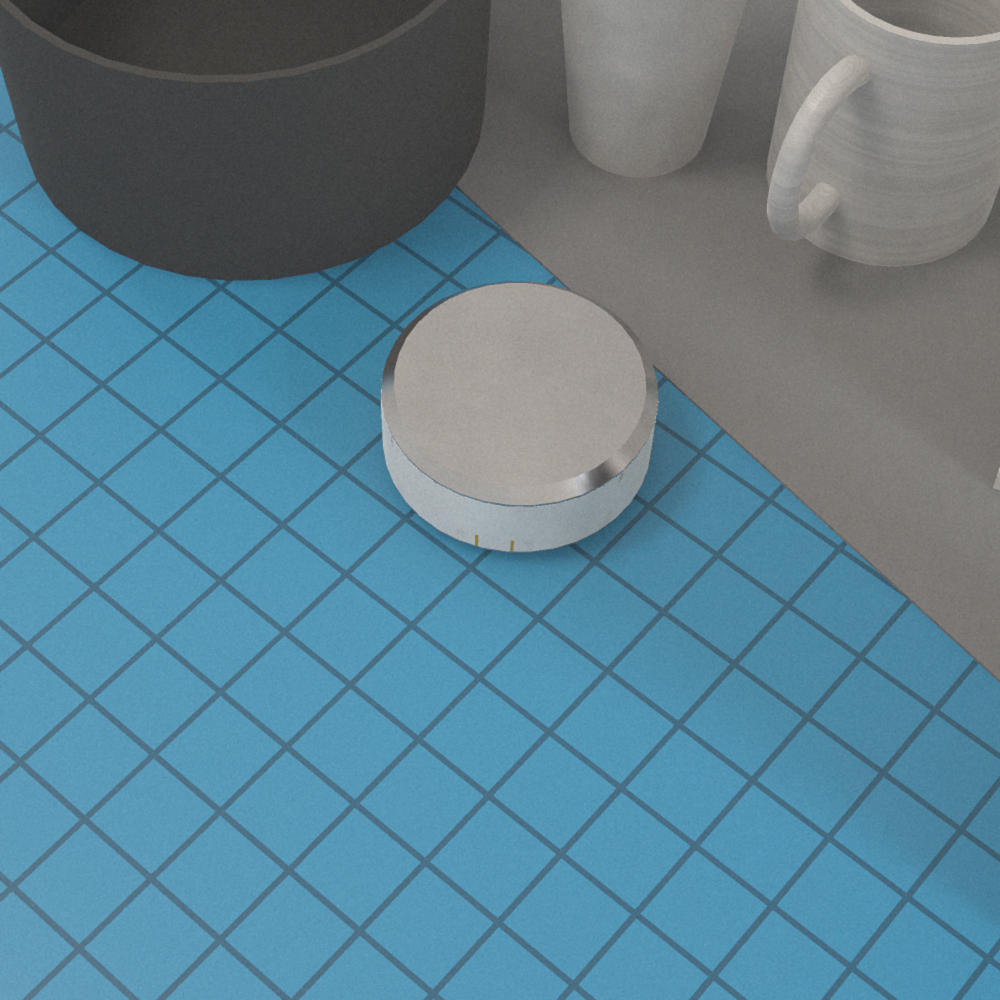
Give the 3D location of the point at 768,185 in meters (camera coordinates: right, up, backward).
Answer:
(0.094, 0.110, -0.705)

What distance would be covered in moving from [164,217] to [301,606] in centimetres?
14.0

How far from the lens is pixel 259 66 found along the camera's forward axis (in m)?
0.73

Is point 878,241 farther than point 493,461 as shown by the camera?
Yes

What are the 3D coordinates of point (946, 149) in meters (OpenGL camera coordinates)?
(0.141, 0.111, -0.639)

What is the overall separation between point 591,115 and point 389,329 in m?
0.10

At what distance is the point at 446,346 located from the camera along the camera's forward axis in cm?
62.1

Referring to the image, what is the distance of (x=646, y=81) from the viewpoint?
660 millimetres

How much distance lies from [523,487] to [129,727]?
13.4 centimetres

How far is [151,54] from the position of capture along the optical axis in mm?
728

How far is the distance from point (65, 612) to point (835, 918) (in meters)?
0.24

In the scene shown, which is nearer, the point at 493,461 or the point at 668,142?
the point at 493,461

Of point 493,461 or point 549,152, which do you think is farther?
point 549,152

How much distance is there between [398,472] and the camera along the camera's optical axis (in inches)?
24.36

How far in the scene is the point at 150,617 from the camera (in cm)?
60.7

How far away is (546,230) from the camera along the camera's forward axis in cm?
69.2

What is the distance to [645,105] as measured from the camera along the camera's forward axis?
671mm

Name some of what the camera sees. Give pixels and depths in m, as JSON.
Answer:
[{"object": "mug", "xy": [887, 128], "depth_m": 0.633}]
